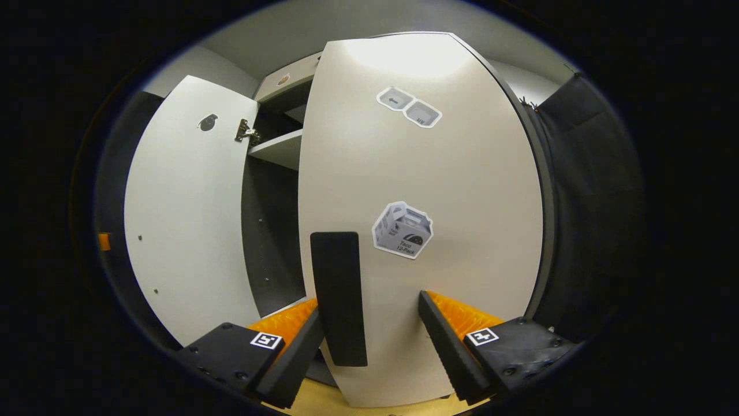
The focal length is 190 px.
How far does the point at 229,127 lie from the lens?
26.6 cm

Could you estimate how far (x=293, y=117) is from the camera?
46.3 centimetres

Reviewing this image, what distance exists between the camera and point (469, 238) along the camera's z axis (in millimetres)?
142

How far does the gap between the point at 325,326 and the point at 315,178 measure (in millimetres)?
141

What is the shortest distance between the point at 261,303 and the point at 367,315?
34.2 centimetres

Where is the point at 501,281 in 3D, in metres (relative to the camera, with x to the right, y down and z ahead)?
(0.129, 0.077, 0.136)

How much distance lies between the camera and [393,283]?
0.147 meters

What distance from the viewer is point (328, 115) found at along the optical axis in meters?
0.156

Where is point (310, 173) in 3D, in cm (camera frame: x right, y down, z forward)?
(-5.3, -3.9, 15.4)

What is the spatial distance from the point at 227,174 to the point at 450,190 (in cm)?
38.9

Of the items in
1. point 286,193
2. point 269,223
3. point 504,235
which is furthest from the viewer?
point 286,193

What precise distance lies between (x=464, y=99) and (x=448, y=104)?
0.083ft

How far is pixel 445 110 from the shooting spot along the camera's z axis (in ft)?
0.483

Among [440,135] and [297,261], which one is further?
[297,261]

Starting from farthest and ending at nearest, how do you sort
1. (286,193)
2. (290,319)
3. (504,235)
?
(286,193)
(504,235)
(290,319)

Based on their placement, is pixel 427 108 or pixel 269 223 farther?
pixel 269 223

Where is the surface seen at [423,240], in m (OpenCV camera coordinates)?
(0.044, 0.026, 0.146)

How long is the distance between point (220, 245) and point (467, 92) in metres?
0.472

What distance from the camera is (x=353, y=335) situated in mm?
119

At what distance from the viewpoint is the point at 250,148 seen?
339 mm

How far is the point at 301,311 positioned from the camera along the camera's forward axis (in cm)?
11.0

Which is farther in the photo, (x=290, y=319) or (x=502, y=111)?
(x=502, y=111)

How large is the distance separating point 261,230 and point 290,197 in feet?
0.500
